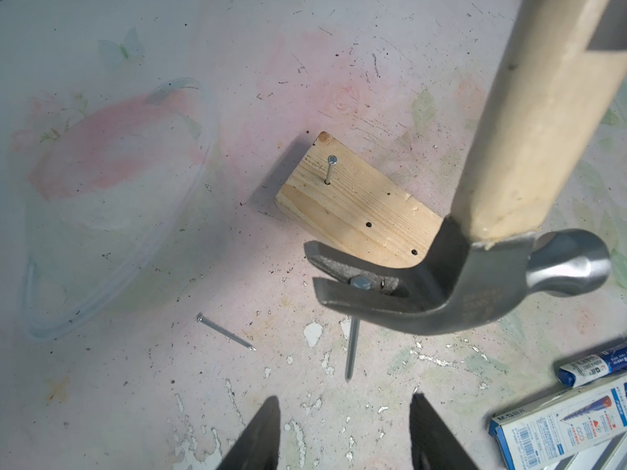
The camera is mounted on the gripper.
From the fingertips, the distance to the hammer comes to 0.124 m.
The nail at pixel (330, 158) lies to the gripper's left.
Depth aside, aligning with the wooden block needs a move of 0.014 m to the right and 0.002 m up.
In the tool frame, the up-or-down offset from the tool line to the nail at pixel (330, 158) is 0.045 m up.
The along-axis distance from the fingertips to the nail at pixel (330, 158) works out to 0.186 m.
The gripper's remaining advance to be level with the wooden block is 0.170 m.
